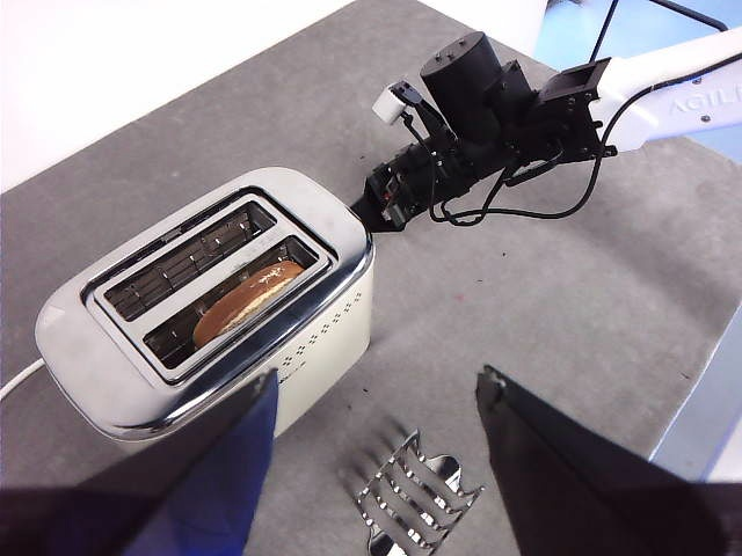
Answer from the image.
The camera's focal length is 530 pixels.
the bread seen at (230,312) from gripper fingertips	286 mm
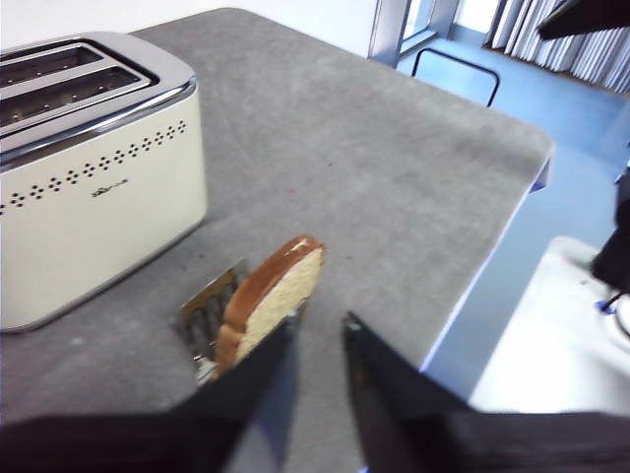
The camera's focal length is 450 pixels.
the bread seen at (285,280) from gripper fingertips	182 mm
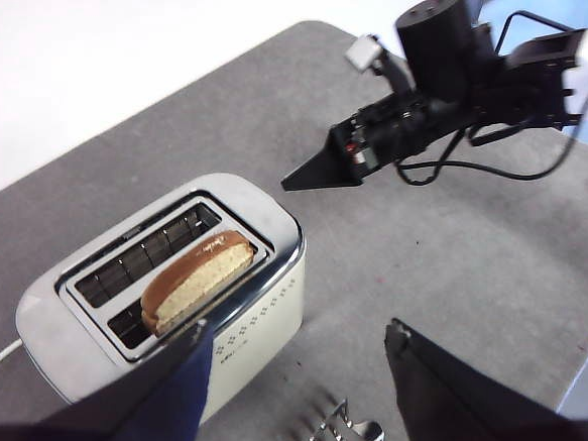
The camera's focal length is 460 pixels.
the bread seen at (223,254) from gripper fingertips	251 mm
